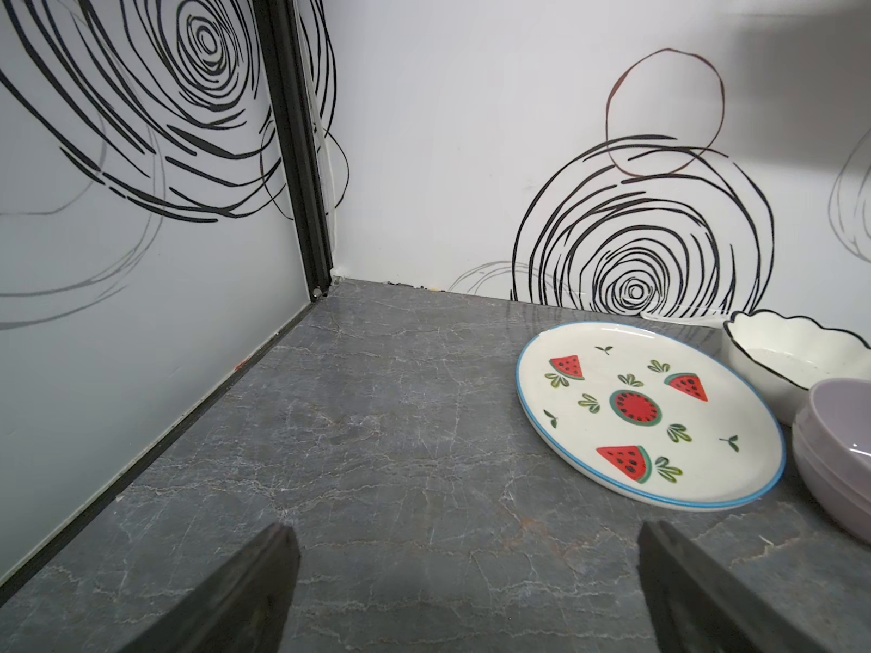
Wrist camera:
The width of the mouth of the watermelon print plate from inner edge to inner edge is 19.5 cm.
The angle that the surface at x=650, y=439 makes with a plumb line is 89°.
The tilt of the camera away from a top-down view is 58°.
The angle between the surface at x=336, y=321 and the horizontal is 0°.
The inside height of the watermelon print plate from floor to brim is 1.4 cm.
